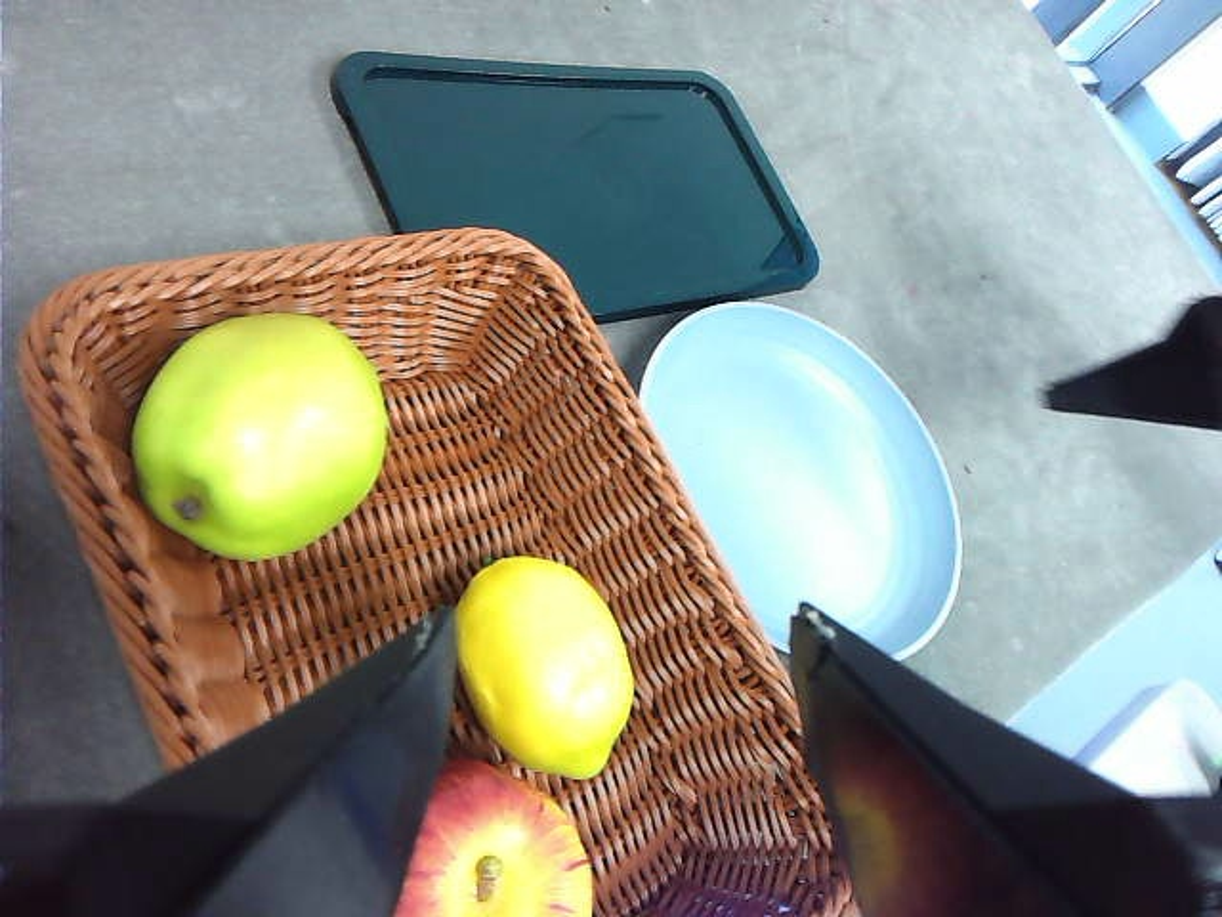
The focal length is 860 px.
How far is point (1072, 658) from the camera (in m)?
0.514
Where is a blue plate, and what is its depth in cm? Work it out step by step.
Location: (812, 472)
Endpoints: (726, 304), (907, 653)
Apparent size = sqrt((907 - 726)^2 + (653 - 304)^2) = 393 px
Actual size ≈ 20.3 cm
Distance from the camera = focal length * actual size / apparent size = 860 * 20.3 / 393 = 44.4 cm
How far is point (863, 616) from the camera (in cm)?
44.7
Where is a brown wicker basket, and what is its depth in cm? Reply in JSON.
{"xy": [524, 447], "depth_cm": 37.3}
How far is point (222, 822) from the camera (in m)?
0.071
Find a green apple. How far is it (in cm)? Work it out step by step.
Location: (260, 421)
Endpoints: (168, 525), (351, 343)
Apparent size = sqrt((351 - 168)^2 + (525 - 343)^2) = 258 px
Actual size ≈ 7.9 cm
Distance from the camera = focal length * actual size / apparent size = 860 * 7.9 / 258 = 26.3 cm
